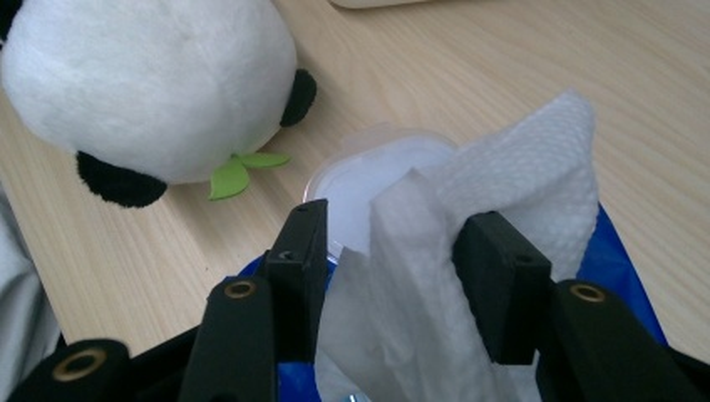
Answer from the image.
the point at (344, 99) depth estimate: 25.6 centimeters
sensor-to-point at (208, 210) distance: 23.5 centimeters
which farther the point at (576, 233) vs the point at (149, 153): the point at (149, 153)
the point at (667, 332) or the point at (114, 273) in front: the point at (667, 332)
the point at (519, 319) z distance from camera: 7.1 centimeters
